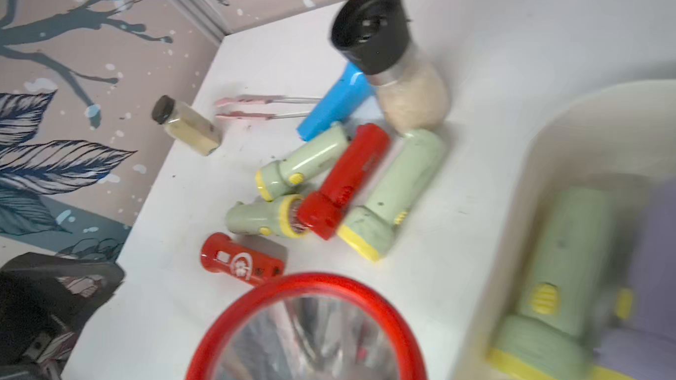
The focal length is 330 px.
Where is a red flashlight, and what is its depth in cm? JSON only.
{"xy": [323, 207], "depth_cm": 33.4}
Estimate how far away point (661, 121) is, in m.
0.19
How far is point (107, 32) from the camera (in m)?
0.64
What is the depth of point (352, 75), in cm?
37.8
